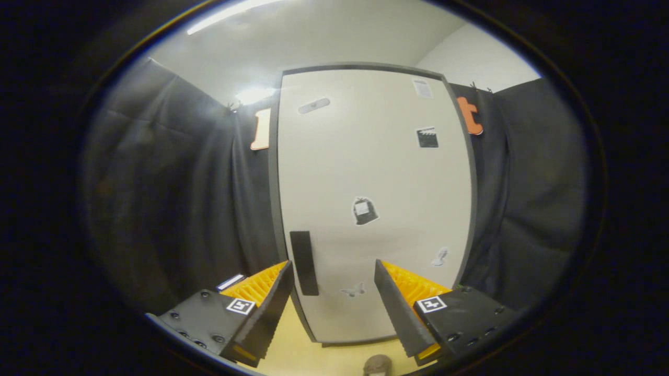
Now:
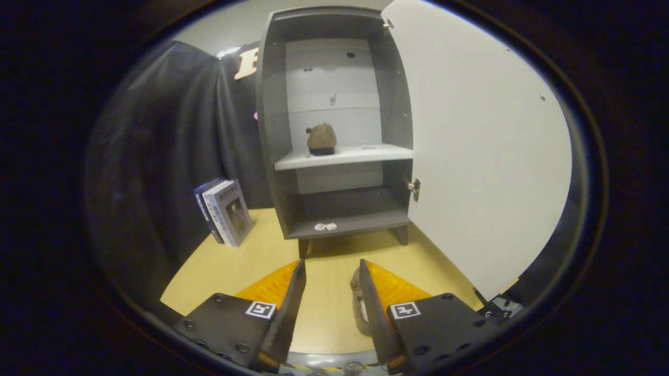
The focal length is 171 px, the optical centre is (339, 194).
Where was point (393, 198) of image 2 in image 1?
hidden
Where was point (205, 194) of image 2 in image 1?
hidden
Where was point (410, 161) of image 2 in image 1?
hidden
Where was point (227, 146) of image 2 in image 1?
[248, 231]
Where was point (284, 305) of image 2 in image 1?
on the gripper
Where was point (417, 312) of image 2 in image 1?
on the gripper
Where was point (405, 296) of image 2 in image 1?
on the gripper
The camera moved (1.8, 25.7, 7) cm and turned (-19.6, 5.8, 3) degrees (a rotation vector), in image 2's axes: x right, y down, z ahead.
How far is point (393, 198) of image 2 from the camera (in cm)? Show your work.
Same point in image 1: hidden, so can't triangulate
Depth by eye ≈ 56.5 cm
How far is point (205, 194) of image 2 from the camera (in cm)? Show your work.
Same point in image 1: hidden, so can't triangulate
Depth by eye ≈ 41.7 cm
